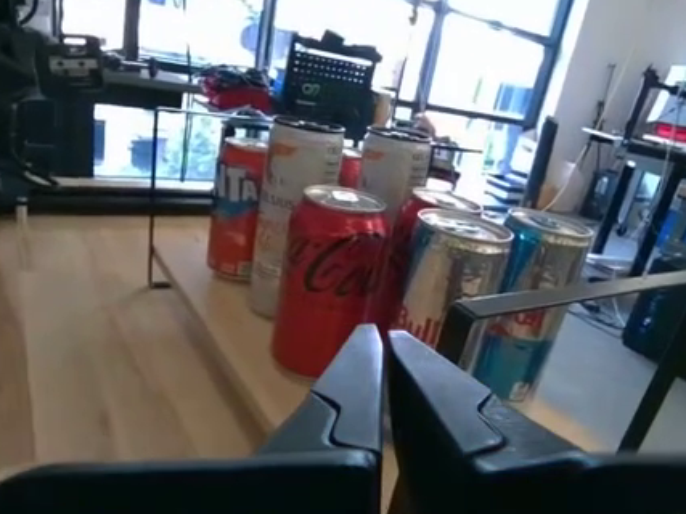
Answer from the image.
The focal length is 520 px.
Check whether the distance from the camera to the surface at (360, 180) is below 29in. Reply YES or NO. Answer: YES
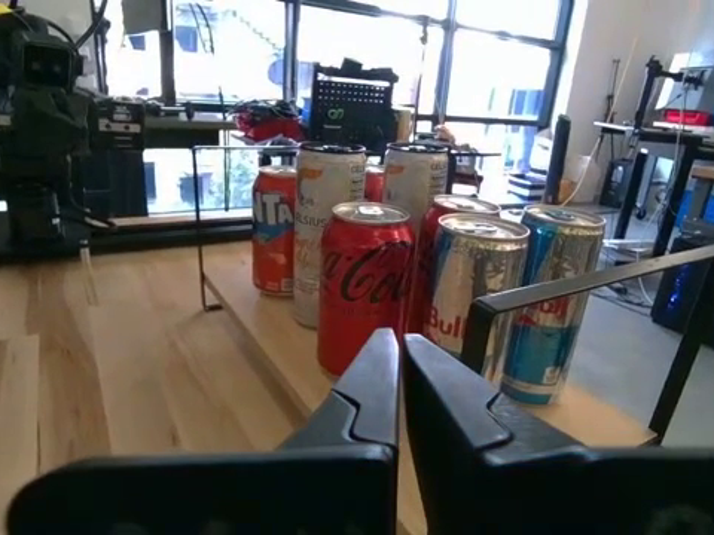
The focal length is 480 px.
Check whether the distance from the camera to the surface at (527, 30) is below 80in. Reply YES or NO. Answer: NO
